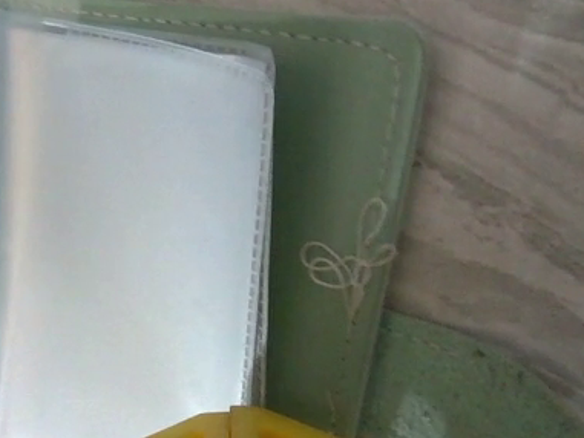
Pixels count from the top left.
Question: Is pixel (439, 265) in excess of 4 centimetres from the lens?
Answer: yes

